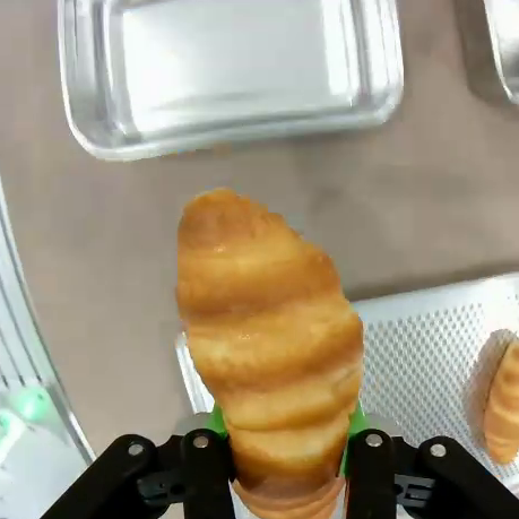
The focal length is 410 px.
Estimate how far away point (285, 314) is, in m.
0.10
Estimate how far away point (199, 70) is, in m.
0.24
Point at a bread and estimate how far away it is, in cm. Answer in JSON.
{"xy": [518, 401], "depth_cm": 31.4}
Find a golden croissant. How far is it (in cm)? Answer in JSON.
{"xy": [271, 323], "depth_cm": 10.0}
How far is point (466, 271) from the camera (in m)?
0.31
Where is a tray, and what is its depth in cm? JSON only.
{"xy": [166, 74], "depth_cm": 23.3}
